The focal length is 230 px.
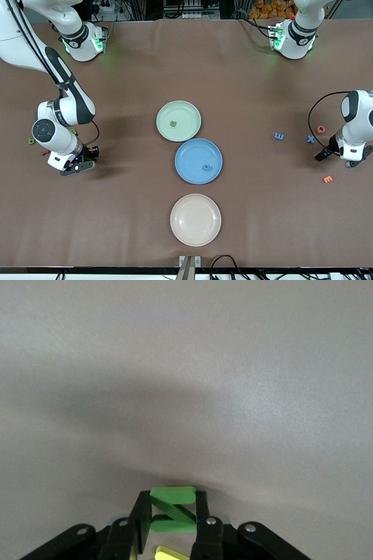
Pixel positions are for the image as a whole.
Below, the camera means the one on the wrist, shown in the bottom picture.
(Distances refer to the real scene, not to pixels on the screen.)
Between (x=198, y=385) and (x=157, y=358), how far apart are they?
35 millimetres

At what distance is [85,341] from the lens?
156 millimetres

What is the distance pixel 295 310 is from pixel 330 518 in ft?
0.507

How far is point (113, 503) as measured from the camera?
0.168m

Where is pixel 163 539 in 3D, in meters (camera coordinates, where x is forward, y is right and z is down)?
(0.171, -0.018, 0.090)

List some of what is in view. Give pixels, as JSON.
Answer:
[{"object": "yellow letter", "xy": [172, 553]}]

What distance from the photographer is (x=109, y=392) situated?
16.0cm

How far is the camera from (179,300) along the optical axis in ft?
0.502

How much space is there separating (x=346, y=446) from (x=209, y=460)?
0.330ft

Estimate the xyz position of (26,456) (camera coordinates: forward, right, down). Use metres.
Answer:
(0.165, -0.119, 0.026)

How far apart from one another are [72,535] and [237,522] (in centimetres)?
11.4

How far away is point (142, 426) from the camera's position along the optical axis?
6.39 inches

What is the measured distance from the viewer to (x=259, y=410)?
0.527 ft

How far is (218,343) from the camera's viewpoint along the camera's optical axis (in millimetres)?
156

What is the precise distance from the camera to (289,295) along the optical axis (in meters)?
0.152
